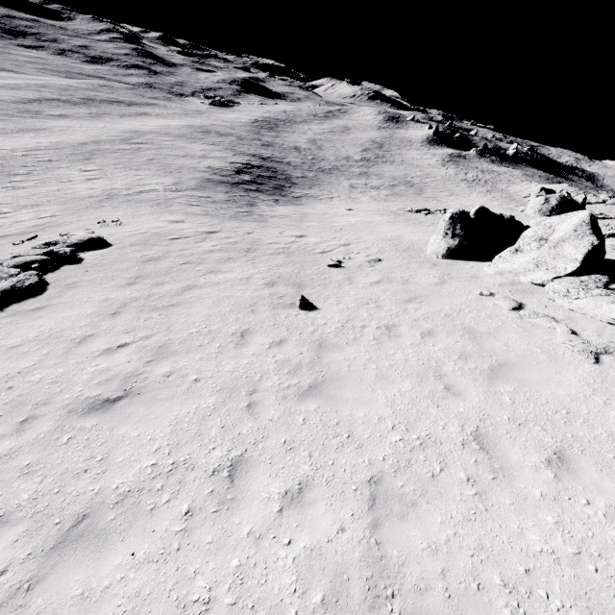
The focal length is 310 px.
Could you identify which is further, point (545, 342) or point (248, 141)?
point (248, 141)

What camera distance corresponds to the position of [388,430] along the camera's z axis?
5.64 meters

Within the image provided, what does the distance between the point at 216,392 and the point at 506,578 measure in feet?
17.7

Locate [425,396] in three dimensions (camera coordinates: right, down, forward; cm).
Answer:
(246, 186, 643)

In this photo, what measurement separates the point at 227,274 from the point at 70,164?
3049cm

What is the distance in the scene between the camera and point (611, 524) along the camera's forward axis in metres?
4.09

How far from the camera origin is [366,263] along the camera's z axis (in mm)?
14797

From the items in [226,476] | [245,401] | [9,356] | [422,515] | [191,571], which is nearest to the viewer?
[191,571]

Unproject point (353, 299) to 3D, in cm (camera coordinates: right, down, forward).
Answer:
(162, -29, 1094)

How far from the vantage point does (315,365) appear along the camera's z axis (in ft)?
24.5

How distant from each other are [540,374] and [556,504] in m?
3.31

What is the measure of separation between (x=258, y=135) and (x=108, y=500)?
264 ft

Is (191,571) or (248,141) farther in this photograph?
(248,141)

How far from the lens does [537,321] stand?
8.94 metres

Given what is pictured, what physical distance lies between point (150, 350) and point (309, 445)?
195 inches

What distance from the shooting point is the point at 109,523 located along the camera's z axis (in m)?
4.27

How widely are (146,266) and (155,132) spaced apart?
5167 centimetres

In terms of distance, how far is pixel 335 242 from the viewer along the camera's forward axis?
18.9 metres

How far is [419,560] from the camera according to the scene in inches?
150

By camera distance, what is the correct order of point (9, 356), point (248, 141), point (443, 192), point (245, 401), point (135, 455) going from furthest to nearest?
point (248, 141) > point (443, 192) > point (9, 356) > point (245, 401) > point (135, 455)

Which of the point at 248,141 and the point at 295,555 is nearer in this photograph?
the point at 295,555

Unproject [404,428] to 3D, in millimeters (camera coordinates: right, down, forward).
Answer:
(1784, 2228, 5680)

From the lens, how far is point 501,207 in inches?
1629
